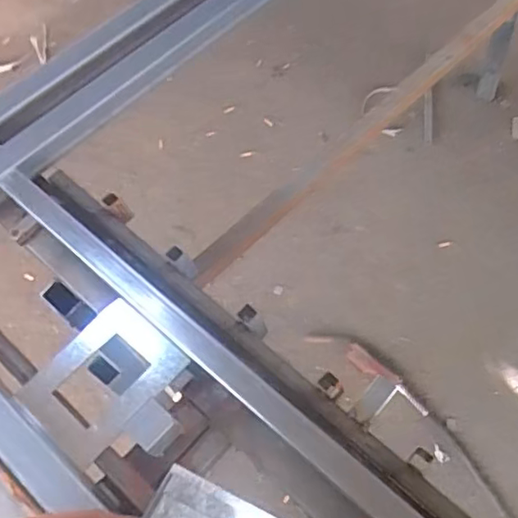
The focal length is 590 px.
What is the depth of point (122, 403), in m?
0.63
